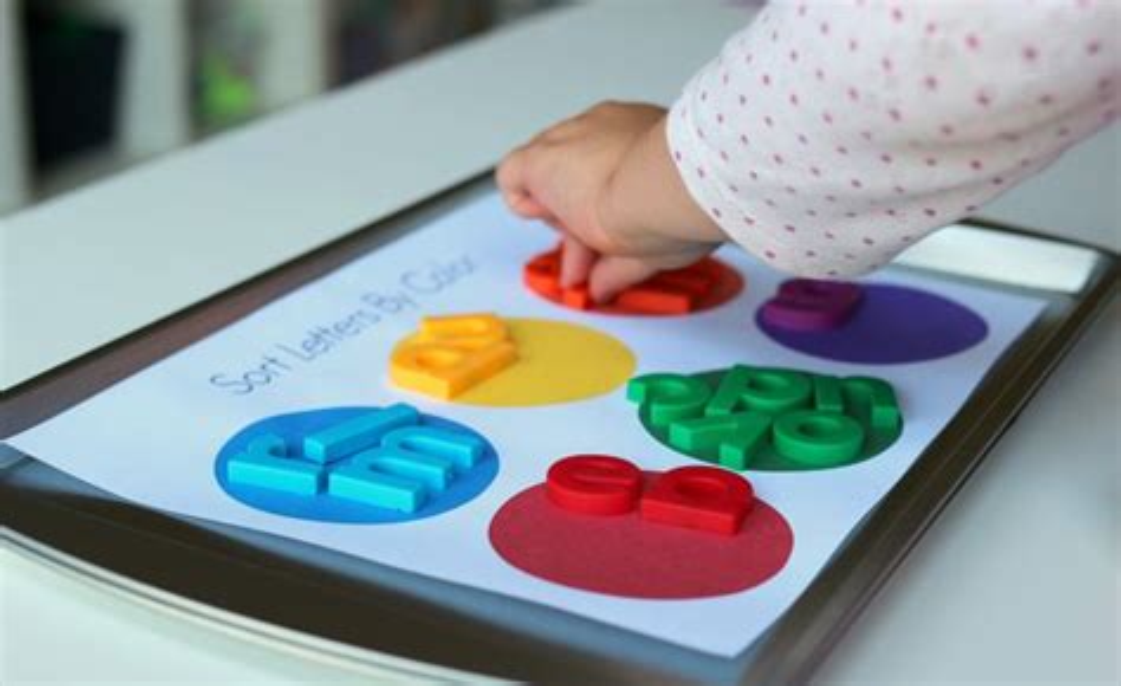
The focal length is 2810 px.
1. How long is the yellow circle at (554, 365) from one end to the other? A rough figure will do.
It's about 7 cm long.
2. How long is the red circle at (637, 549) from one end to the other? A rough figure will do.
It's about 8 cm long.
3. How long is the blue circle at (339, 505) from one end to the other? A rough figure will do.
It's about 7 cm long.
4. How long is the purple circle at (890, 329) from one end to the other? A rough figure will do.
It's about 7 cm long.
5. camera to the yellow circle at (554, 365) distance pls
A rough figure will do.
84 cm from the camera.
